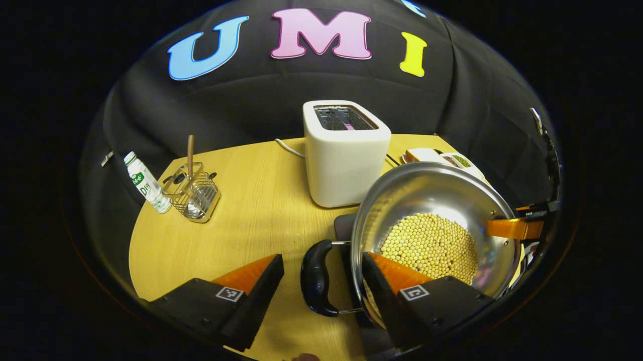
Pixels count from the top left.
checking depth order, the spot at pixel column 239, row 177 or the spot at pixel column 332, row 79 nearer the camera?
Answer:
The spot at pixel column 239, row 177
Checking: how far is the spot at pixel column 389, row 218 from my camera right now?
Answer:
0.206 m
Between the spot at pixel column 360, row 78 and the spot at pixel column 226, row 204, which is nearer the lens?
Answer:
The spot at pixel column 226, row 204
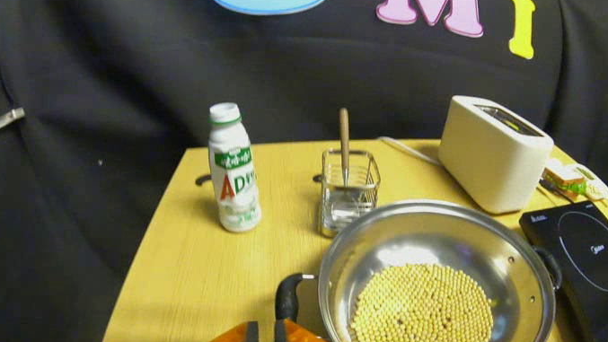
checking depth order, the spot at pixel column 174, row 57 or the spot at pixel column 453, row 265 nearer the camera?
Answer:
The spot at pixel column 453, row 265
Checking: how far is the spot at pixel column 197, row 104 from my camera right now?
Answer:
0.616 m
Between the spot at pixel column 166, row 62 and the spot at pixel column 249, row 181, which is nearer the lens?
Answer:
The spot at pixel column 249, row 181
